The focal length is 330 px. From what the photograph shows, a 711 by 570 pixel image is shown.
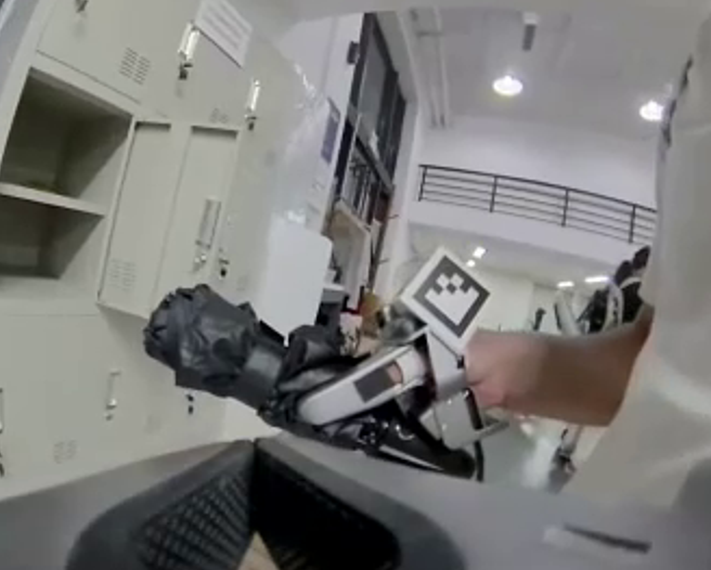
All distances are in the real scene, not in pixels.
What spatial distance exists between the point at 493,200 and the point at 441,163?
1178 millimetres

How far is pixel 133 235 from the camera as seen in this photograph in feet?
1.802

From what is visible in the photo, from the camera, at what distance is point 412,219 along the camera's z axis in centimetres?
648.2

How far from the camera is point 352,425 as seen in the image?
27.2cm

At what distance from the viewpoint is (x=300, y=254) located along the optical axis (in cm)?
133.4

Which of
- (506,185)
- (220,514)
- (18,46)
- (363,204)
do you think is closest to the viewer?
(220,514)

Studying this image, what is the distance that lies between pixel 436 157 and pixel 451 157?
11.27 inches

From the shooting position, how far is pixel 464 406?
0.284 m

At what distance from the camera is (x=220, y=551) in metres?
0.075

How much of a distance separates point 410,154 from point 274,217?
5.241m

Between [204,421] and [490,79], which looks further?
[490,79]

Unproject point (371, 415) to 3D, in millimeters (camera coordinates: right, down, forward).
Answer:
(18, 113, 283)

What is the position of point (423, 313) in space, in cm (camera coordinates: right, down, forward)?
(5.5, 2.2, 27.4)

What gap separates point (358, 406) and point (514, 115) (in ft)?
23.929

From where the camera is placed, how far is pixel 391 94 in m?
4.988

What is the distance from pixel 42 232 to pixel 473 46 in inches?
227.07

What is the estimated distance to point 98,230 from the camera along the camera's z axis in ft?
1.867

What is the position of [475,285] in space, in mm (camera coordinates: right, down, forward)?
(102, 0, 290)

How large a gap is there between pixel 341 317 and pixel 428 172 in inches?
178.84

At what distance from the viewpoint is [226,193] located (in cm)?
57.6

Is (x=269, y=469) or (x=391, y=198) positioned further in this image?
(x=391, y=198)

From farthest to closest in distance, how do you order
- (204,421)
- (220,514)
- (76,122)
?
(204,421), (76,122), (220,514)
